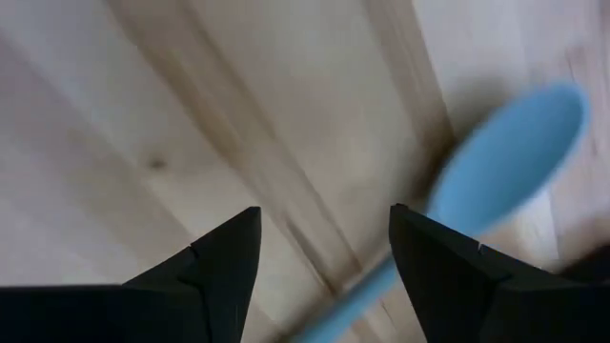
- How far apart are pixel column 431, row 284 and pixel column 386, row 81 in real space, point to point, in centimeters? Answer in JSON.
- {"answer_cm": 8.6}
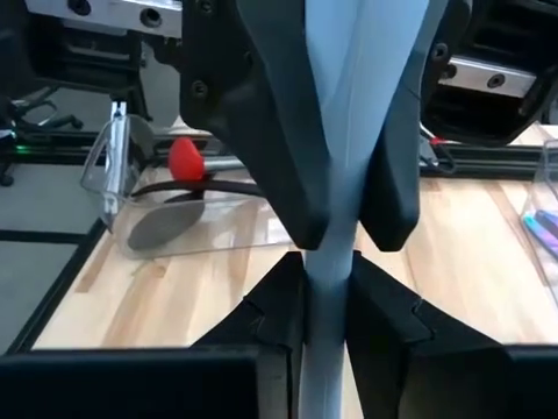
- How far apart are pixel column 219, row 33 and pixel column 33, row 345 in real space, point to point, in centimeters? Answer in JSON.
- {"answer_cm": 37.8}
